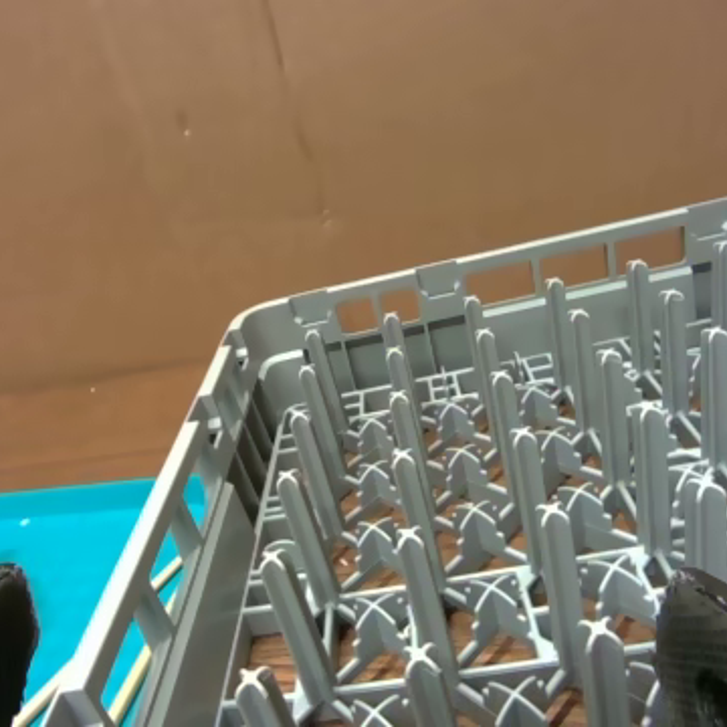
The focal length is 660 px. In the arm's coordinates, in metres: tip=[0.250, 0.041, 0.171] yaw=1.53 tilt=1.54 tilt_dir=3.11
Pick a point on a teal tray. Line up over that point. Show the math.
Teal tray: pixel (55, 532)
Where the gripper would land: below the picture
Offset right in the picture ≈ -0.256 m
Offset up in the picture ≈ 0.287 m
Picture right, in the arm's axes = (cos(yaw), sin(yaw)) = (cos(1.53), sin(1.53)) = (0.041, 0.999)
Picture up, in the arm's axes = (-sin(yaw), cos(yaw)) = (-0.999, 0.041)
Move = offset right × picture right + offset up × picture up = -0.256 × (0.041, 0.999) + 0.287 × (-0.999, 0.041) = (-0.297, -0.244) m
Target = tip + move = (0.250, 0.041) + (-0.297, -0.244) = (-0.047, -0.203) m
Length of the move = √((-0.297)² + (-0.244)²) = 0.384 m
Already lined up (within 0.02 m)? 0.384 ≥ 0.02, so no
